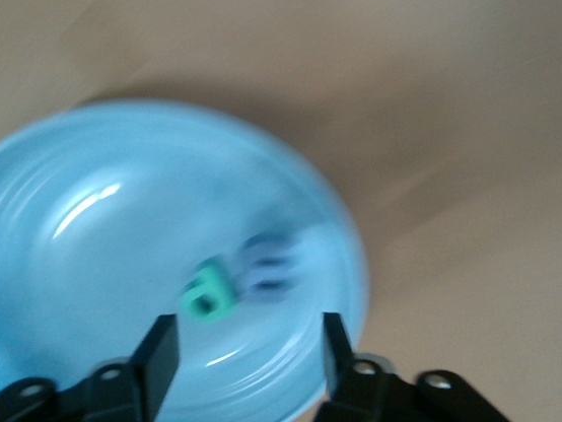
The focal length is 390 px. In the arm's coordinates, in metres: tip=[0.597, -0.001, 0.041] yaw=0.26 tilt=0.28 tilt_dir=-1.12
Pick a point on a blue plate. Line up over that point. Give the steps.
Blue plate: pixel (69, 239)
Going straight down, the gripper lands at: (250, 281)
Gap right in the image ≈ -0.086 m
Gap up in the image ≈ 0.025 m
Image right, in the arm's axes = (cos(yaw), sin(yaw)) = (cos(0.26), sin(0.26)) = (0.966, 0.257)
Image up, in the arm's axes = (-sin(yaw), cos(yaw)) = (-0.257, 0.966)
Move = gap right × image right + gap up × image up = -0.086 × (0.966, 0.257) + 0.025 × (-0.257, 0.966) = (-0.090, 0.002) m
Target = tip + move = (0.597, -0.001) + (-0.090, 0.002) = (0.507, 0.001) m
Length of the move = √((-0.090)² + 0.002²) = 0.090 m
Lined up already (within 0.02 m)? 0.090 ≥ 0.02, so no
